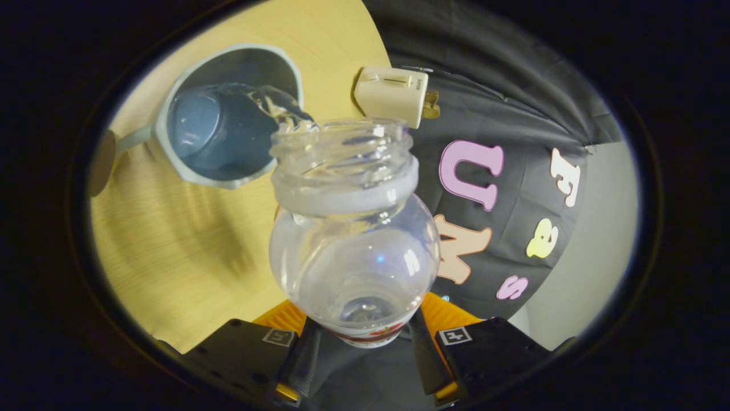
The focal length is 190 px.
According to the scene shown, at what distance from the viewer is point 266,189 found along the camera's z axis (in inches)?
9.48

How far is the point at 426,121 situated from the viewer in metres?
0.73

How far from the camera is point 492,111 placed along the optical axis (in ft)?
2.12

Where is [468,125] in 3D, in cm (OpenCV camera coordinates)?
(45.8, -46.3, 69.2)

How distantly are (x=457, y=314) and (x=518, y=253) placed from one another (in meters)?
0.98

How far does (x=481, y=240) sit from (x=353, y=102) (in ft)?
2.68

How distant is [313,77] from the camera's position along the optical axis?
21.8cm

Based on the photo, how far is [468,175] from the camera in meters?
0.73

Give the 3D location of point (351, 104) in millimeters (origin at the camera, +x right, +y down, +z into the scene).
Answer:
(-44, -302, 380)

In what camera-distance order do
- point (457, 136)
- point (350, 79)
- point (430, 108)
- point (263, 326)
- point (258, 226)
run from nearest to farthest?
point (263, 326), point (258, 226), point (350, 79), point (430, 108), point (457, 136)

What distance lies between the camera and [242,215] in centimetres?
20.7

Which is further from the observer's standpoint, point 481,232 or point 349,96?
point 481,232

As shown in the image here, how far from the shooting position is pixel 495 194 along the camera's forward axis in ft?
2.35

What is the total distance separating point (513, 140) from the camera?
652 millimetres

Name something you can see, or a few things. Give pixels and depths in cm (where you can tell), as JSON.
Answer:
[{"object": "cream plug adapter", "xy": [394, 94], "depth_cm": 31.2}, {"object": "pale wooden bench", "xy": [188, 252]}, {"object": "cup", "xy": [228, 114]}]

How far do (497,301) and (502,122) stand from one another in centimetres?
113.0

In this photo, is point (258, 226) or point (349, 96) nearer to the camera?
point (258, 226)

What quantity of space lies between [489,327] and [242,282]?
315mm
